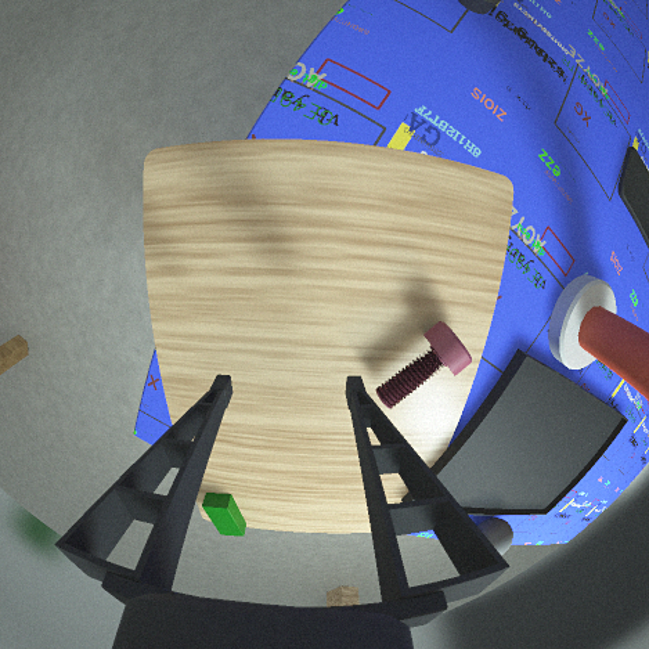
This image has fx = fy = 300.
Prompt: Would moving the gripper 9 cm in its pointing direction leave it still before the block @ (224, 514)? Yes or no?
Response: no

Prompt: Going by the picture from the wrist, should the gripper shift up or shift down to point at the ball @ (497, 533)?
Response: down

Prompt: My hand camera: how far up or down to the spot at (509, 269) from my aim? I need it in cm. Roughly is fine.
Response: 6 cm up

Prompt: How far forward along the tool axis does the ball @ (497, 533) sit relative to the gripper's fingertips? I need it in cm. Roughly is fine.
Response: 2 cm

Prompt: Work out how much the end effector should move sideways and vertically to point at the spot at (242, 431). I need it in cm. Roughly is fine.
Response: 5 cm left, then 9 cm down

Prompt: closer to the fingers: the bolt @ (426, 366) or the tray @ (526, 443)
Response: the bolt

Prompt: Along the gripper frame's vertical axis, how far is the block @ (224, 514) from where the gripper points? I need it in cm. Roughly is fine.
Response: 20 cm down

